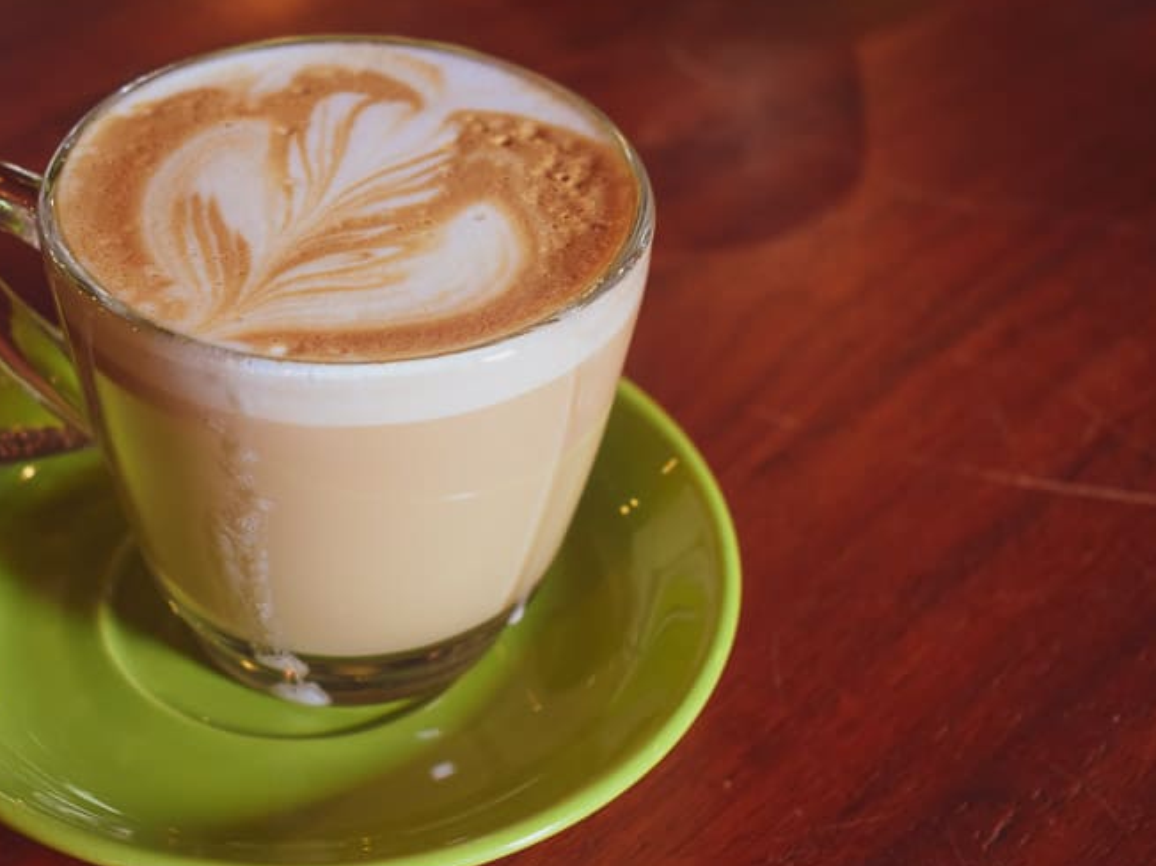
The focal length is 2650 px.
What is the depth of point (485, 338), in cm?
38.1
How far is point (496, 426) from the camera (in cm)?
39.1
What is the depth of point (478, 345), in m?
0.378
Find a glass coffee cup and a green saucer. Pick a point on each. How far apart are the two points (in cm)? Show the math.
Glass coffee cup: at (320, 336), depth ~ 38.2 cm
Green saucer: at (245, 767), depth ~ 41.4 cm
Offset in the image plane ~ 6.8 cm
Depth offset = 41.4 - 38.2 = 3.2 cm
Distance = sqrt(offset in the image plane**2 + depth offset**2) = sqrt(6.8**2 + 3.2**2) = 7.5 cm
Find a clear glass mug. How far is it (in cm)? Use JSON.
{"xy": [302, 448], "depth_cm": 38.5}
